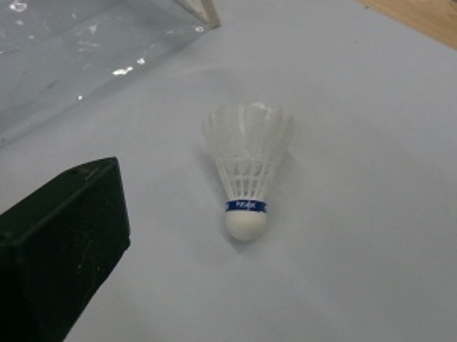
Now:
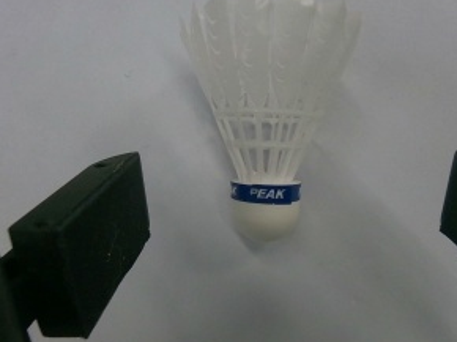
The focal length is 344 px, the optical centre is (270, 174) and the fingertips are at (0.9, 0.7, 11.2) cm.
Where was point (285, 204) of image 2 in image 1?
[256, 211]
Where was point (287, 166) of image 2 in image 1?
[257, 190]
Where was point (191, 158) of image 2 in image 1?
[202, 199]
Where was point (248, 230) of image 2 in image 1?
[234, 229]
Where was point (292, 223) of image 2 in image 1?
[261, 224]
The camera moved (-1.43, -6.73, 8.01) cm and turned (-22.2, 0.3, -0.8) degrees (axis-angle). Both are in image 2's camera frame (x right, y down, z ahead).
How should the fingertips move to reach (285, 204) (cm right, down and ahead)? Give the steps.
Same point in image 1: (256, 211)
Lens distortion: small
Corrected for the turn = (256, 211) rotated by (22.2, -0.3, 0.8) degrees = (254, 75)
Shift in y = 75 - 204 = -129 px
Pixels from centre = 75 - 174 = -99 px
Depth = (focal length * move down - pixels from centre * move ahead) / shift = (344 * (-6.73) - (-99) * 8.01) / (-129) = (-2315.12 - (-792.99)) / (-129) = -1522.13 / (-129) = 11.8 cm
Right of the camera = (x - centre x) * depth / focal length = (285 - 270) * 11.8 / 344 = 0.5 cm
Down from the camera = (y - centre y) * depth / focal length = (204 - 174) * 11.8 / 344 = 1.0 cm
Offset = (right, down, depth) - fingertips = (0.5, 1.0, 11.8) - (0.9, 0.7, 11.2) = (-0.4, 0.3, 0.6) cm
Would closing now pinch that exact spot? maybe
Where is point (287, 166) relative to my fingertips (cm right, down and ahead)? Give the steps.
Same point in image 1: (257, 190)
Lens distortion: small
Corrected for the turn = (257, 190) rotated by (22.2, -0.3, 0.8) degrees = (255, 52)
Shift in y = 52 - 166 = -114 px
Pixels from centre = 52 - 174 = -122 px
Depth = (focal length * move down - pixels from centre * move ahead) / shift = (344 * (-6.73) - (-122) * 8.01) / (-114) = (-2315.12 - (-977.22)) / (-114) = -1337.9 / (-114) = 11.7 cm
Right of the camera = (x - centre x) * depth / focal length = (287 - 270) * 11.7 / 344 = 0.6 cm
Down from the camera = (y - centre y) * depth / focal length = (166 - 174) * 11.7 / 344 = -0.3 cm
Offset = (right, down, depth) - fingertips = (0.6, -0.3, 11.7) - (0.9, 0.7, 11.2) = (-0.3, -1.0, 0.5) cm
Would closing now pinch that exact spot? maybe
